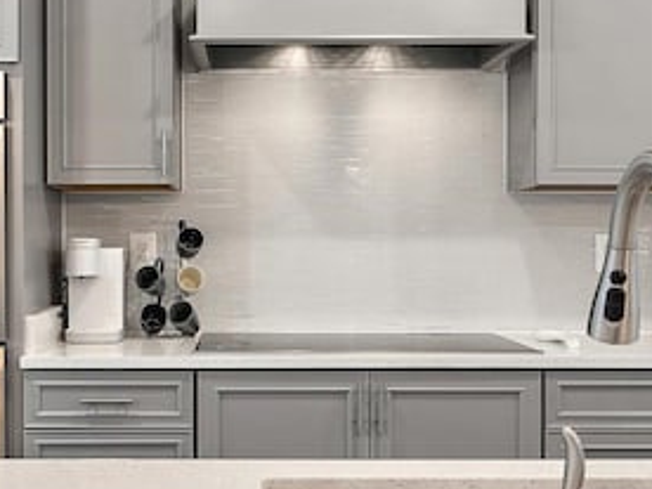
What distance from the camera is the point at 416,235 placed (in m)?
3.70

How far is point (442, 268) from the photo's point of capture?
3.71m

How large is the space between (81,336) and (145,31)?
36.7 inches

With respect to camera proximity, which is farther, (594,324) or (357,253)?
(357,253)

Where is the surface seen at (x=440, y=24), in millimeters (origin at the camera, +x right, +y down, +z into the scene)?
(331, -635, 3134)

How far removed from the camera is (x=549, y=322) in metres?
3.71

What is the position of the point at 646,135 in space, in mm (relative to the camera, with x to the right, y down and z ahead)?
(974, -332, 3330)

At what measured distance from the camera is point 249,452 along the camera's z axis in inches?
120

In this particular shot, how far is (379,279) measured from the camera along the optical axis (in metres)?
3.70

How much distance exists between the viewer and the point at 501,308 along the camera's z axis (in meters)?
3.71

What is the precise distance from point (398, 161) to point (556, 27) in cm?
71

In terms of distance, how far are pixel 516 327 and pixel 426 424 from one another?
771 mm

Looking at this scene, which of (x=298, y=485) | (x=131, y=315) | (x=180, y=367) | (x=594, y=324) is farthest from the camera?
(x=131, y=315)

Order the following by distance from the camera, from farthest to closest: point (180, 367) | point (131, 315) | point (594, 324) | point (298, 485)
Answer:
point (131, 315)
point (180, 367)
point (298, 485)
point (594, 324)

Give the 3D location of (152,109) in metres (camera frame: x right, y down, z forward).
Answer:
(-0.52, -0.41, 3.27)

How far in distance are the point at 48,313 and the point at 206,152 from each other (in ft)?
2.54

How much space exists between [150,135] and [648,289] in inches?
68.5

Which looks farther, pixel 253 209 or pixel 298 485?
pixel 253 209

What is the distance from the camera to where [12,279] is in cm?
294

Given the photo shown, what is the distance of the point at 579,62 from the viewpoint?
332 centimetres

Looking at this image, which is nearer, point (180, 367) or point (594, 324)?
point (594, 324)

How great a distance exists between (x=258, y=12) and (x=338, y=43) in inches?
11.7

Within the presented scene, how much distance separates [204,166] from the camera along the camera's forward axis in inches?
144
